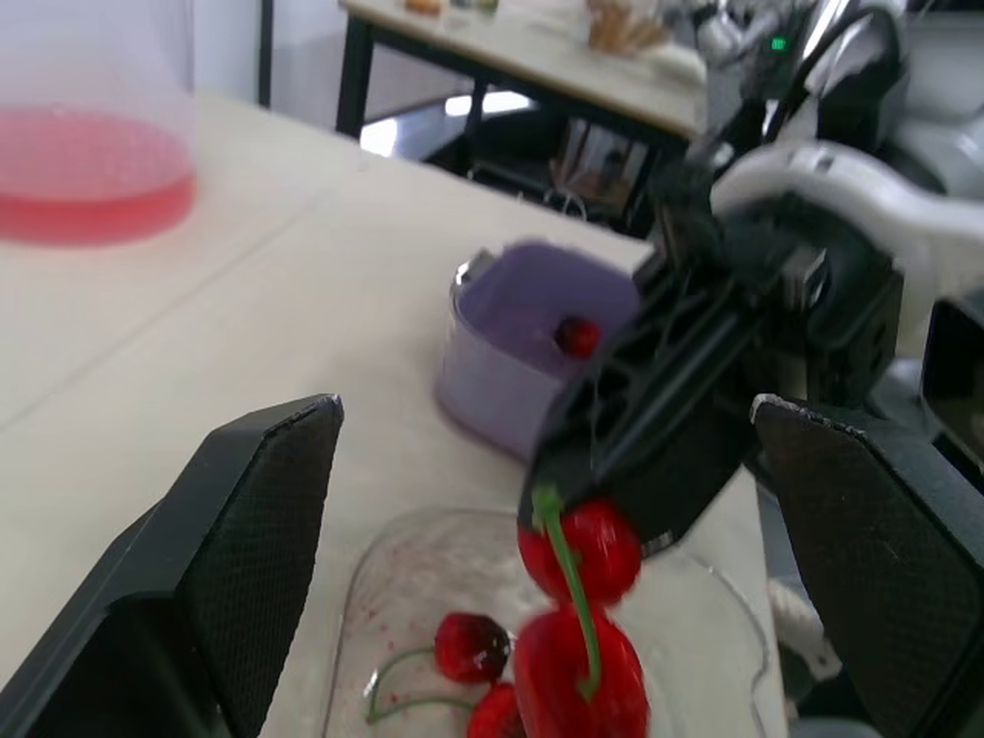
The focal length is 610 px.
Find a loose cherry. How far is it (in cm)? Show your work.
Location: (577, 335)
Edges: (566, 354), (587, 320)
Size in the image = √((587 − 566)² + (354 − 320)²) = 40 px
Physical size ≈ 2.8 cm
Depth = focal length × physical size / size in the image = 610 × 2.8 / 40 = 42.7 cm
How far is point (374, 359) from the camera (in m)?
0.39
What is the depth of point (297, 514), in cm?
7.9
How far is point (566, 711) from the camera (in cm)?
10.2
